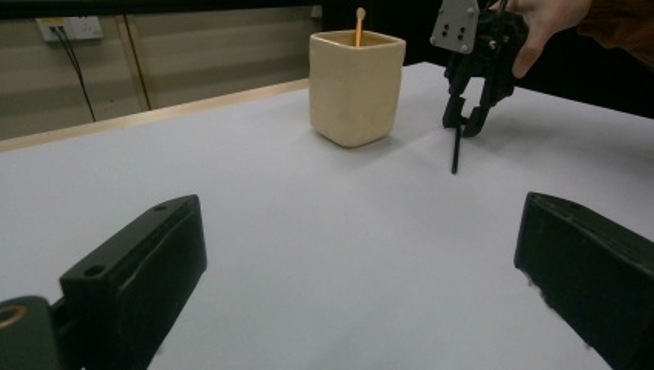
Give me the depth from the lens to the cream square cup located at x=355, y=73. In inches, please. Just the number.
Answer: 12.7
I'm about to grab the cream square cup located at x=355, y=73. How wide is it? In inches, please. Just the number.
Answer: 3.9
